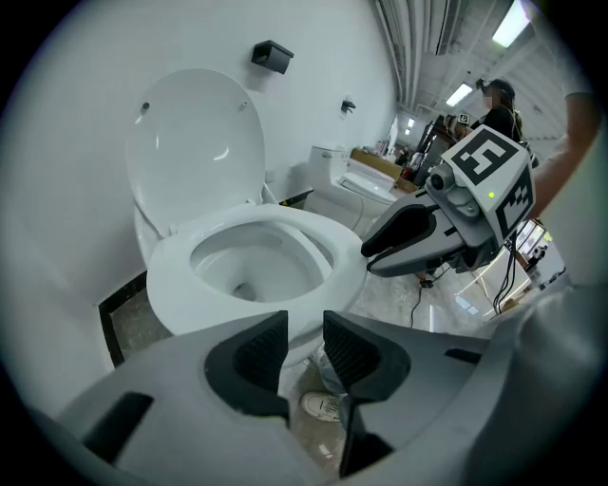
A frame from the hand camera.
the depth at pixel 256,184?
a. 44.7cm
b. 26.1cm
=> a. 44.7cm
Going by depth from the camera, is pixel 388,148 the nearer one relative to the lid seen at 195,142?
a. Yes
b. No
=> b. No
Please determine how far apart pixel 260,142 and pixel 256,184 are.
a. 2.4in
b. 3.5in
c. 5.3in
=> c. 5.3in
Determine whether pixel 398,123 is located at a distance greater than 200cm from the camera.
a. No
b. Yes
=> b. Yes
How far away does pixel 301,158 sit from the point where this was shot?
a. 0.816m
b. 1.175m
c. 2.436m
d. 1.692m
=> b. 1.175m
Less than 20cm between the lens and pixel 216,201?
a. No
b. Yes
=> a. No
